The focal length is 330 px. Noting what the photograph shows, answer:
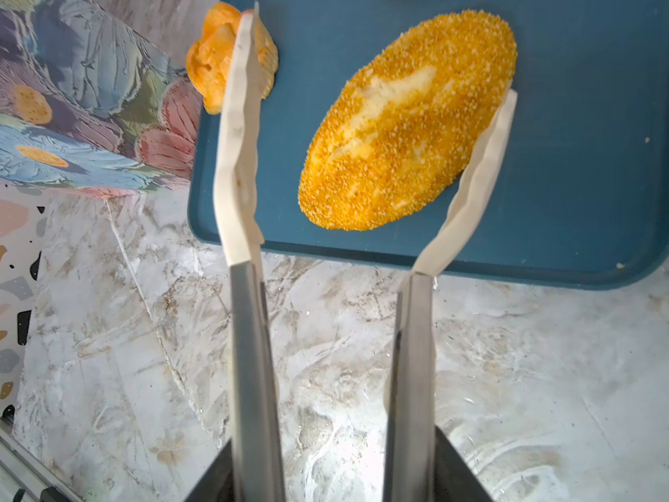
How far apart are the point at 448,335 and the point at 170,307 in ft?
0.97

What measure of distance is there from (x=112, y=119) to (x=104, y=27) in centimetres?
6.6

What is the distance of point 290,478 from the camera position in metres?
0.27

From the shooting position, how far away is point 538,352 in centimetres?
20.1

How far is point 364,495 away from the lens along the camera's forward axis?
9.49 inches

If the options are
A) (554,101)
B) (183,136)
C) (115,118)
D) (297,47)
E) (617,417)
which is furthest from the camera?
(183,136)

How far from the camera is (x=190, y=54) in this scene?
31.8 cm

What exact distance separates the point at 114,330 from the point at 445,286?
0.40m

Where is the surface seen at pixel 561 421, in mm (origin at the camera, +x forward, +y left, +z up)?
(191, -133, -94)

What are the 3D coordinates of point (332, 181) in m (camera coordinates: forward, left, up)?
(0.217, 0.002, 0.043)

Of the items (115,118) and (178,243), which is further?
(178,243)

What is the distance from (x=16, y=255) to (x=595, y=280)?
2.570ft

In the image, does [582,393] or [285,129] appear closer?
[582,393]

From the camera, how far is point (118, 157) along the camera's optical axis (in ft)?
0.95

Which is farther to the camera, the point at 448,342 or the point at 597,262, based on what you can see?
the point at 448,342

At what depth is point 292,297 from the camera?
29.2 cm

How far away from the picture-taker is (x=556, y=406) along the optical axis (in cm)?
19.3

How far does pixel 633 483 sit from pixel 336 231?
8.97 inches

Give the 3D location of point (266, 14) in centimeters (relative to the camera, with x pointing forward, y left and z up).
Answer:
(33.7, 6.8, 22.3)

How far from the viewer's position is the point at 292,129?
0.995 ft

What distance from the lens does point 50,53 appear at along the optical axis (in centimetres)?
24.0

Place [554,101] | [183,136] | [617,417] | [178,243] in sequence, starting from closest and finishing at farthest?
1. [617,417]
2. [554,101]
3. [183,136]
4. [178,243]

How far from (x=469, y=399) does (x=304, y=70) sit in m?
0.29
